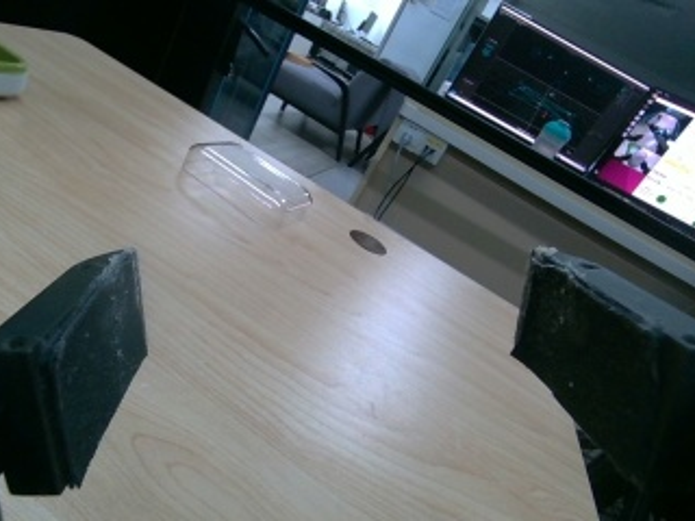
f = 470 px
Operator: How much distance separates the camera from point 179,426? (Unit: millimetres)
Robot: 225 mm
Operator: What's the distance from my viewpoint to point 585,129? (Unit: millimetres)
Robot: 1475 mm
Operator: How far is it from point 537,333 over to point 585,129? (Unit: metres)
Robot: 1.58 m
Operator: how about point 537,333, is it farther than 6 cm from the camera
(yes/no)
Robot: yes
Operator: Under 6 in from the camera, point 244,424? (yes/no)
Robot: no
